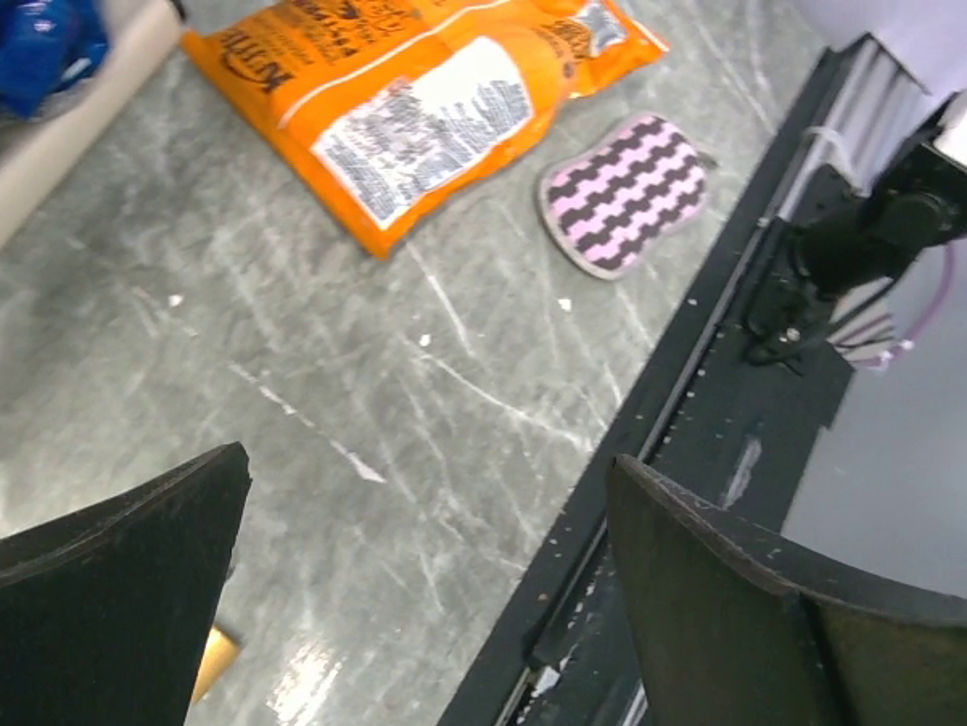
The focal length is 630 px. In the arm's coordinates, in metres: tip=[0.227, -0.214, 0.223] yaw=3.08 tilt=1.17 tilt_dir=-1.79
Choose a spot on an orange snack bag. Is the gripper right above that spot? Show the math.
Orange snack bag: pixel (393, 103)
Going straight down, the gripper lands at: (307, 514)
Error right in the image ≈ 0.030 m
Error up in the image ≈ 0.242 m
Image right, in the arm's axes = (cos(yaw), sin(yaw)) = (cos(3.08), sin(3.08)) = (-0.998, 0.062)
Image up, in the arm's axes = (-sin(yaw), cos(yaw)) = (-0.062, -0.998)
Move = error right × image right + error up × image up = 0.030 × (-0.998, 0.062) + 0.242 × (-0.062, -0.998) = (-0.045, -0.240) m
Target = tip + move = (0.227, -0.214) + (-0.045, -0.240) = (0.182, -0.454) m
Length of the move = √((-0.045)² + (-0.240)²) = 0.244 m
Lined up (within 0.02 m)? 0.244 ≥ 0.02, so no
